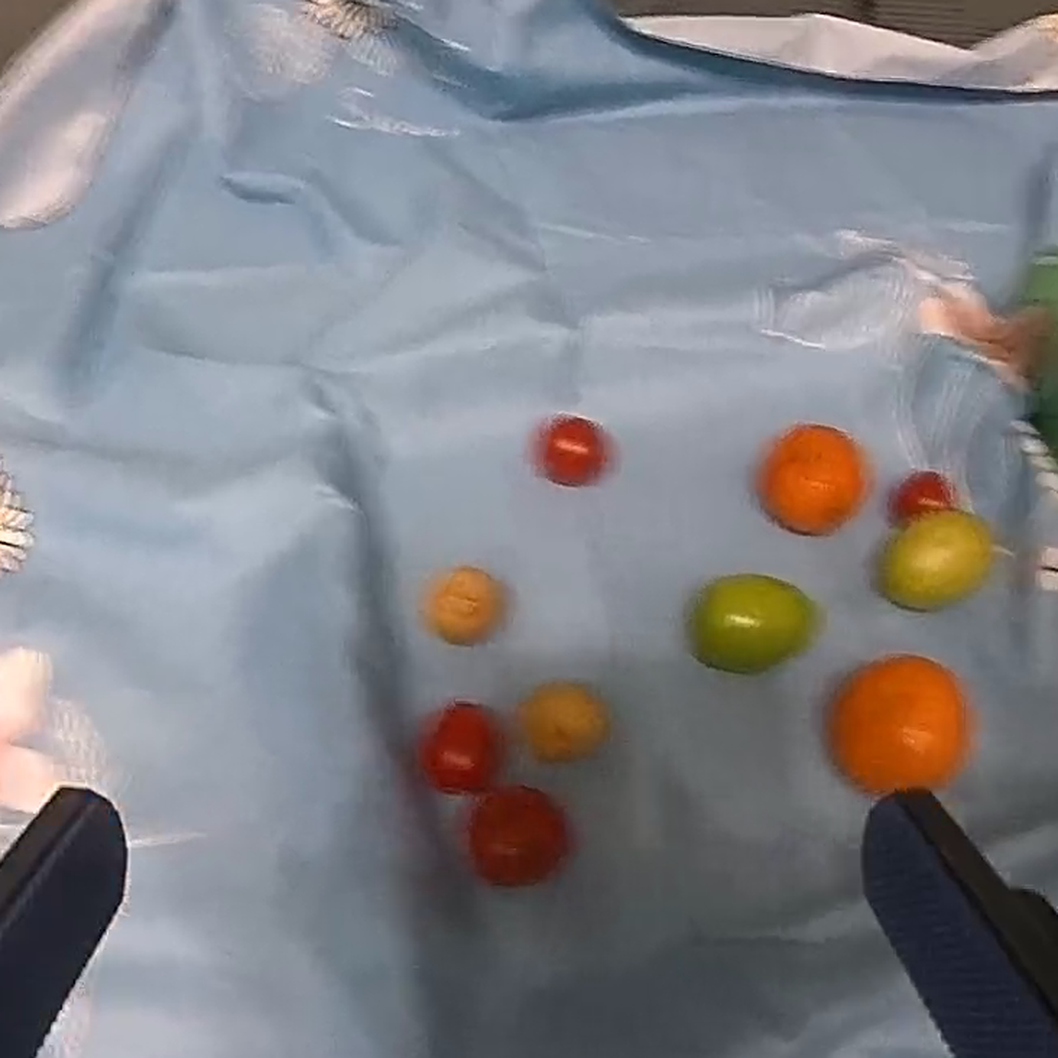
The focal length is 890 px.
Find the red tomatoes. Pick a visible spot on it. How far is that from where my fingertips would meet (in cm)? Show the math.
Where the fingertips would meet: pixel (502, 774), depth ≈ 13.1 cm
Red tomatoes: pixel (516, 834), depth ≈ 24.0 cm
Forward = object depth - fingertip depth = 24.0 - 13.1 = 10.9 cm
Right of the fingertips ≈ 0.4 cm
Down from the fingertips ≈ 4.7 cm
Distance = √(forward² + right² + down²) = √(10.9² + 0.4² + 4.7²) = 11.9 cm
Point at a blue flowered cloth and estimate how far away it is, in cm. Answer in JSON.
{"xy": [242, 409], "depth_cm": 34.5}
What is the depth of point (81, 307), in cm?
41.3
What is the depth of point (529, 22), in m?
0.50
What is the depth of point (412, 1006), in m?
0.23
